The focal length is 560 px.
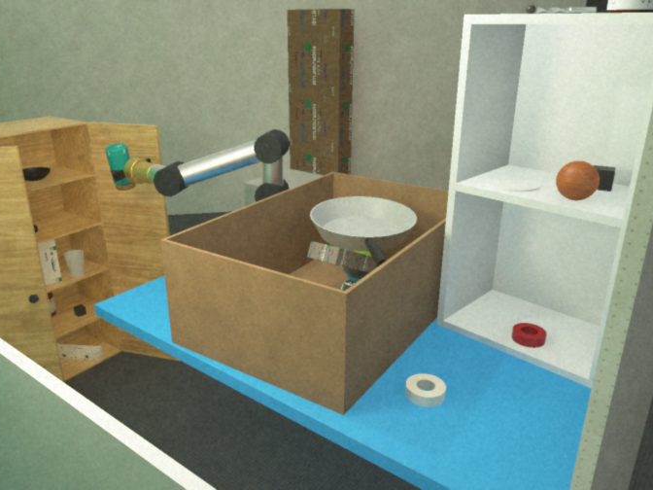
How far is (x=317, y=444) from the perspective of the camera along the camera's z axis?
1.742 m

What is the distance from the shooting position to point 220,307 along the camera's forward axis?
0.998 metres

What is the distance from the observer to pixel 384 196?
1431 mm

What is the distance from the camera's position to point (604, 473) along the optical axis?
754 millimetres

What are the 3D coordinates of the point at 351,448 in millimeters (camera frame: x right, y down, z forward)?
(38, 317, 874)

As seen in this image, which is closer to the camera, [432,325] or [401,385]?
[401,385]

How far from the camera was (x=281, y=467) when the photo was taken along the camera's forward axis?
1.652m

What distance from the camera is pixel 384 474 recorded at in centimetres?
163.1

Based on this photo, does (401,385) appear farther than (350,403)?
Yes

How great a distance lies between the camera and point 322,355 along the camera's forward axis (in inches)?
35.34

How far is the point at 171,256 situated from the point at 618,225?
0.755 meters

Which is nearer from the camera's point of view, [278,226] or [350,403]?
[350,403]

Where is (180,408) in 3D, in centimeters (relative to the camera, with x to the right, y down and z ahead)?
(-49.8, 55.7, 189.4)

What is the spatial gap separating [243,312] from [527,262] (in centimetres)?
64.3

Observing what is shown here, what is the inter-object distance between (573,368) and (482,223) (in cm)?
33.8

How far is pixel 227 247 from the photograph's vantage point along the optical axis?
1.188 m

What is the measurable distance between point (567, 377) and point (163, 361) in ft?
5.161
